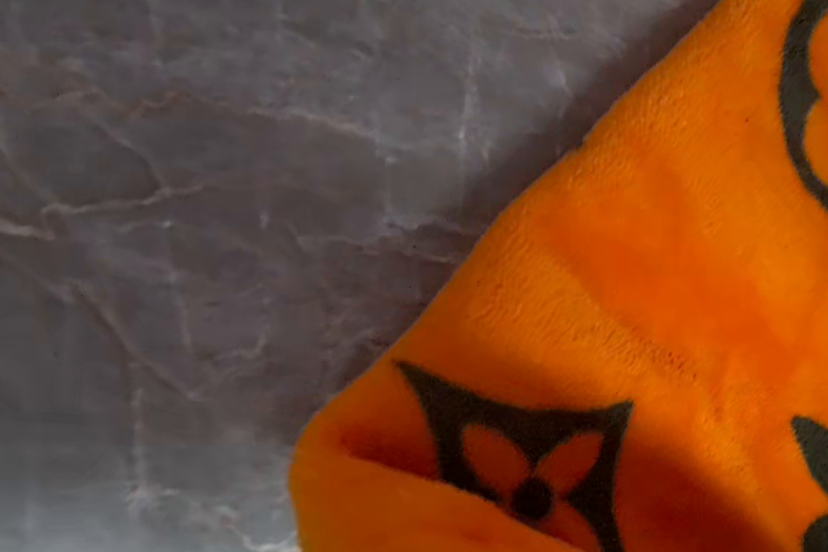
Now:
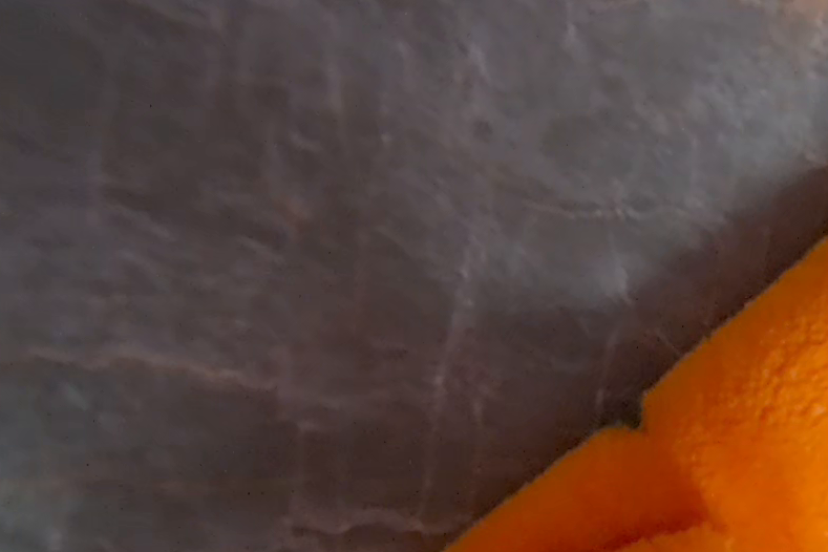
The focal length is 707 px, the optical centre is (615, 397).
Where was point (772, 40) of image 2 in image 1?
out of view
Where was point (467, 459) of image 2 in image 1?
[482, 186]
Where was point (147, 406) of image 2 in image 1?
[307, 143]
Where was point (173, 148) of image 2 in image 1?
[315, 0]
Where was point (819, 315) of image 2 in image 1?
[679, 79]
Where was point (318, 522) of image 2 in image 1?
[401, 220]
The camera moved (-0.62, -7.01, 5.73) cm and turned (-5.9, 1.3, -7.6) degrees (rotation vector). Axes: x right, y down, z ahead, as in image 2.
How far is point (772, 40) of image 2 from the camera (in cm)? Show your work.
In image 1: out of view, so can't triangulate
Estimated depth ≈ 9.3 cm
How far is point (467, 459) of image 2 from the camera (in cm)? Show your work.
In image 1: (482, 186)
Lens distortion: small, but non-square pixels can throw off triangulation
Estimated depth ≈ 9.2 cm
